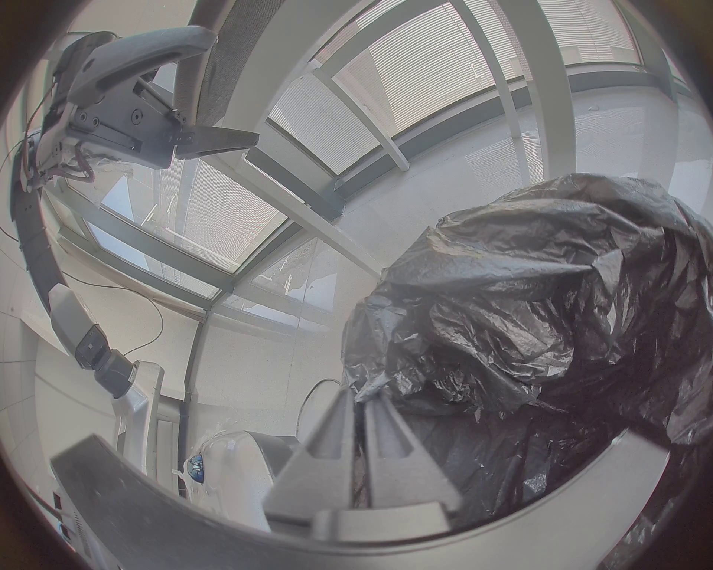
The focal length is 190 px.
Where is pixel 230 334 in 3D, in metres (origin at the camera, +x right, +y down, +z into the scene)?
(-0.874, 0.344, 1.182)

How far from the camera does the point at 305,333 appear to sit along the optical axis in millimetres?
558

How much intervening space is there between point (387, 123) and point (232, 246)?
4.112 ft

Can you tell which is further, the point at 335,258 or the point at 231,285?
the point at 231,285

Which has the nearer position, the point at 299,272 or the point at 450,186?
the point at 450,186

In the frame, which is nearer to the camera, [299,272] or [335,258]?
[335,258]

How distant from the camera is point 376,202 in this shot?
1.894ft

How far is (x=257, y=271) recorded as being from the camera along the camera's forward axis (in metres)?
1.229

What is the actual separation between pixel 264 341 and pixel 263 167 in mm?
657

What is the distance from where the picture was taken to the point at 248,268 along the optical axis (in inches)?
53.14

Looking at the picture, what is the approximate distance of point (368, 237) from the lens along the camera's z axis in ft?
1.748

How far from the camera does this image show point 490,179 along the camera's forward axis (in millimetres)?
327

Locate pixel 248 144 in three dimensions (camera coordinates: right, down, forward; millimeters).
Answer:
(-84, -111, 119)

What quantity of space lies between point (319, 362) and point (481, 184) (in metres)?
0.564

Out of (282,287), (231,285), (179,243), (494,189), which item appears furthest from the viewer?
(231,285)

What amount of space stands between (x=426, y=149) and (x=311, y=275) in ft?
1.843

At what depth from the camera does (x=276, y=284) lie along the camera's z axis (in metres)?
0.879

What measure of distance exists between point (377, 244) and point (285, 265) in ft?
1.821

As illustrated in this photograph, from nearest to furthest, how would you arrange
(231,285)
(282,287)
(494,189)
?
(494,189), (282,287), (231,285)

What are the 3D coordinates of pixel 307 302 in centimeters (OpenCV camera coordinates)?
(-15.7, 5.5, 62.1)

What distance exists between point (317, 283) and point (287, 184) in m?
0.348

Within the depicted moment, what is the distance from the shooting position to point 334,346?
0.455 metres

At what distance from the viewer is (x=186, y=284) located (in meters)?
2.001
